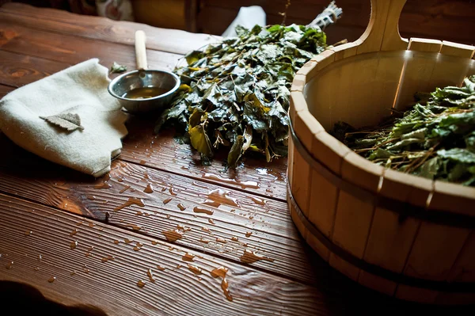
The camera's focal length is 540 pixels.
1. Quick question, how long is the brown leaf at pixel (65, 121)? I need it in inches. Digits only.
3.2
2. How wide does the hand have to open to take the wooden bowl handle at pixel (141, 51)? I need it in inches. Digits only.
0.9
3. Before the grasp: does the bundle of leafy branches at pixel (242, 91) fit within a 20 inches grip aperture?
yes
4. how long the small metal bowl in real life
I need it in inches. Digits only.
5.5
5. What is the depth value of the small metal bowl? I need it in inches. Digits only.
43.3
